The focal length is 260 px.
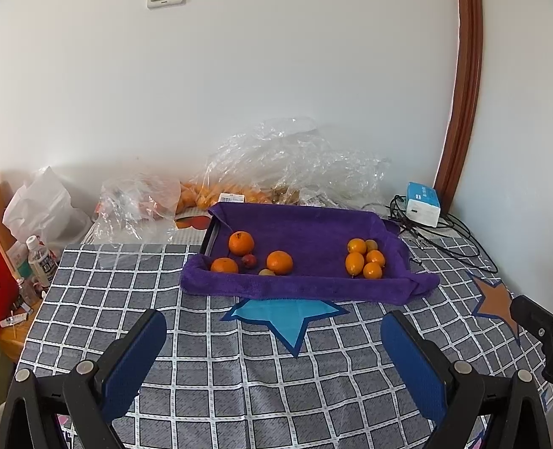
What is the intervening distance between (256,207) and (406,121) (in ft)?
1.573

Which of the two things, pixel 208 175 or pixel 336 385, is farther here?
pixel 208 175

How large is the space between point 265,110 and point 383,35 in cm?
37.1

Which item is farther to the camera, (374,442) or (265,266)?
(265,266)

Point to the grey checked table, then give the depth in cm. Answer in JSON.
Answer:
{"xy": [278, 400], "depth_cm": 23.0}

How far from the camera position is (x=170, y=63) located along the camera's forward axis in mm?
470

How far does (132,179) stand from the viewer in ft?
1.547

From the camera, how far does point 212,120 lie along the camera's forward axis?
0.557 metres

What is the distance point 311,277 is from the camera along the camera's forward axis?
353 mm

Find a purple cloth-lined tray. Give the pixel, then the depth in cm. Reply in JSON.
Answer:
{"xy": [307, 291], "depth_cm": 35.6}

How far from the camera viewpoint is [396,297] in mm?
357

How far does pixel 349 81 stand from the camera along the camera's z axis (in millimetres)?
545

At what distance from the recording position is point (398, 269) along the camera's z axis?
0.389 m

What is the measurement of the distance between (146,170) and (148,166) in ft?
0.035

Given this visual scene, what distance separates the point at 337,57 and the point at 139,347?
2.130 ft

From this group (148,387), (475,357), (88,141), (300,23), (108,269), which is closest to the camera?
(148,387)

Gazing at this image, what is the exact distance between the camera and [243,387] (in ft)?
0.786

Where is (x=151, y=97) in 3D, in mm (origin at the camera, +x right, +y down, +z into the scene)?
(-288, -299, 502)

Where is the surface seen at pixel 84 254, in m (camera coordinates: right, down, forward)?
(-0.346, 0.049, 0.374)
